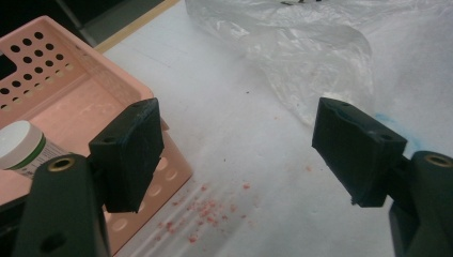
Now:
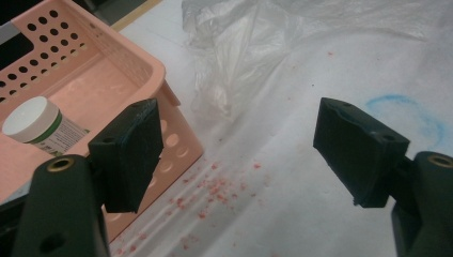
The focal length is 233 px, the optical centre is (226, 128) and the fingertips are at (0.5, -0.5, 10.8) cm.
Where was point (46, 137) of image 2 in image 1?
[28, 162]
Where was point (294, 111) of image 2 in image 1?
[281, 131]
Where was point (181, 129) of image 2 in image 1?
[170, 152]
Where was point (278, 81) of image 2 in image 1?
[265, 102]
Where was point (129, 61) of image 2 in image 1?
[116, 81]
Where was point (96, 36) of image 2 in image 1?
[82, 57]
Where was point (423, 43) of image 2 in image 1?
[397, 64]
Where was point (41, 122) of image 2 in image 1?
[23, 147]
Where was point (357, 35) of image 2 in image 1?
[337, 58]
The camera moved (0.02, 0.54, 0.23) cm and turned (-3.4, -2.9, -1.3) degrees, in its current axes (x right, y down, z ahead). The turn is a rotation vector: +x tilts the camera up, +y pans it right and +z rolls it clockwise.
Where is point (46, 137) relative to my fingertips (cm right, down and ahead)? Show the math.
In image 1: (28, 162)
Lens distortion: small
Without the rotation = (28, 162) rotated by (3.4, 2.9, 1.3) degrees = (48, 143)
Parallax in y = 143 - 137 = 6 px, too small to triangulate
Depth by eye ~ 18.9 cm
Right of the camera ~ -14.8 cm
Down from the camera ~ 0.7 cm
Offset = (right, down, depth) - fingertips = (-14.8, 0.7, 18.9) - (0.5, -0.5, 10.8) = (-15.3, 1.2, 8.1) cm
Between the fingers? no
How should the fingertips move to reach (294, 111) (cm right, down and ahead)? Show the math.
In image 1: (281, 131)
Lens distortion: small
Without the rotation = (281, 131) rotated by (3.4, 2.9, 1.3) degrees = (294, 119)
Parallax in y = 119 - 111 = 8 px, too small to triangulate
Depth by eye ~ 18.3 cm
Right of the camera = (x - centre x) * depth / focal length = (294 - 226) * 18.3 / 233 = 5.3 cm
Down from the camera = (y - centre y) * depth / focal length = (111 - 128) * 18.3 / 233 = -1.3 cm
Offset = (right, down, depth) - fingertips = (5.3, -1.3, 18.3) - (0.5, -0.5, 10.8) = (4.8, -0.8, 7.5) cm
Between the fingers? no
